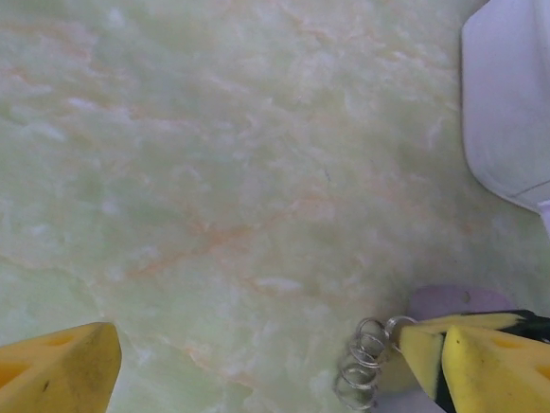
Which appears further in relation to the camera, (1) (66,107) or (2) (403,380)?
(2) (403,380)

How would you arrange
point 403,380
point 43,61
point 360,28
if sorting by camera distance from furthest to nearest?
point 360,28, point 403,380, point 43,61

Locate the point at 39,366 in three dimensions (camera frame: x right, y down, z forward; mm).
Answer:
(-44, 30, 70)

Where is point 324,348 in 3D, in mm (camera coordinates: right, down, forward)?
(30, 87, 229)

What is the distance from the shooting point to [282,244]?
24.0cm

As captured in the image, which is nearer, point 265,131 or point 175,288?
point 175,288

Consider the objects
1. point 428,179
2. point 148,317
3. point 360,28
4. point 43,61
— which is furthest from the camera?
point 360,28

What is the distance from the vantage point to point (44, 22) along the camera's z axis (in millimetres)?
226

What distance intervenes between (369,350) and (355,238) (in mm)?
74

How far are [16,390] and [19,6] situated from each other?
0.248 meters

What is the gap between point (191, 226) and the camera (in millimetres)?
221

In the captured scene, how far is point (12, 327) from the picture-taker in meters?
0.174

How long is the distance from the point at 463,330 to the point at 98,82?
9.16 inches

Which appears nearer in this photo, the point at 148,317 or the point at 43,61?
the point at 148,317

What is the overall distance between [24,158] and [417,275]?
0.863 feet

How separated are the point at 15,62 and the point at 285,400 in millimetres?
247

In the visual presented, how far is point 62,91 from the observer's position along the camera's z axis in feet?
0.711

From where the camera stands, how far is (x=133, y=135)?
0.225m

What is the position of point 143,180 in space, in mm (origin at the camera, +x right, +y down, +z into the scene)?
(-77, -15, 219)

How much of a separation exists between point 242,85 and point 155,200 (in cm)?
10.7

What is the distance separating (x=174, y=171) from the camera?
0.228 m

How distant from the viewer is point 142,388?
0.186 metres

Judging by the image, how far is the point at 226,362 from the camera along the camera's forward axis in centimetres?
20.5
